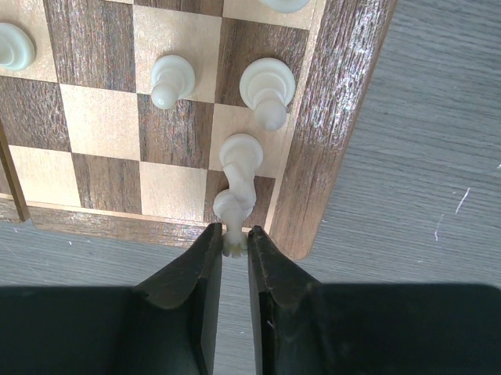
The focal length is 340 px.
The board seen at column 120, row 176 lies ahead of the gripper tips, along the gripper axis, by 2 cm.
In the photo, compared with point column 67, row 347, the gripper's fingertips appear higher.
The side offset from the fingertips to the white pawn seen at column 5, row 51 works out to 8 cm left.
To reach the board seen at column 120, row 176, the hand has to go left.
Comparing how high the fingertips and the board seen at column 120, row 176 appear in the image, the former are lower.
